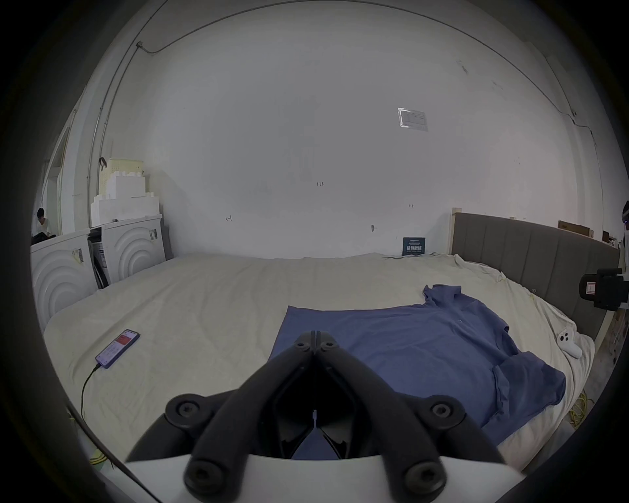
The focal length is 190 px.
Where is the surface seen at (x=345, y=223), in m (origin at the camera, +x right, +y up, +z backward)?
(0.197, 0.183, -1.173)

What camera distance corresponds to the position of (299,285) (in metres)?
0.724

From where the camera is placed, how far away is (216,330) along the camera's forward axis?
42.4cm

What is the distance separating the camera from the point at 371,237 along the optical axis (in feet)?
3.885

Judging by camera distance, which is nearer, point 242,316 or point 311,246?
point 242,316

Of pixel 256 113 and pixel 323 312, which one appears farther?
pixel 256 113

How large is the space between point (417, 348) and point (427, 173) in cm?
117.0

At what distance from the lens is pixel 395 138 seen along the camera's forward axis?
1.013m

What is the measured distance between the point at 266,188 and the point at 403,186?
90.8cm

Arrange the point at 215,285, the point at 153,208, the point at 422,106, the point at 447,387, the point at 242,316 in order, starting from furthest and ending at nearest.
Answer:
the point at 153,208 > the point at 422,106 > the point at 215,285 > the point at 242,316 > the point at 447,387

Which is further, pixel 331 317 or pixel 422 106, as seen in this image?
pixel 422 106

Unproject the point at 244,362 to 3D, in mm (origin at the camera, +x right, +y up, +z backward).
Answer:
(-150, -235, -333)

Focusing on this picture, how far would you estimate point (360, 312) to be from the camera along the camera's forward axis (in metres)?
0.518

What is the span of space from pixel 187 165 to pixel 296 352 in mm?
1598

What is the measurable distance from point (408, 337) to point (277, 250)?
99.9 centimetres

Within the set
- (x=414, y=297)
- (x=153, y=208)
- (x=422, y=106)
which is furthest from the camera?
(x=153, y=208)

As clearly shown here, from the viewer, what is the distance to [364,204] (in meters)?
1.137

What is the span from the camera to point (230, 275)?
82.0 centimetres

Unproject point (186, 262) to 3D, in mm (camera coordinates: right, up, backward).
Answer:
(-828, -64, -1016)

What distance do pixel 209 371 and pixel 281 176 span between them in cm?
111.0

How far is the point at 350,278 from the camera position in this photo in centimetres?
78.7

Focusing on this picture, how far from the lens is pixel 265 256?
49.32 inches

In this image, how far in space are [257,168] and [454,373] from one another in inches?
53.32
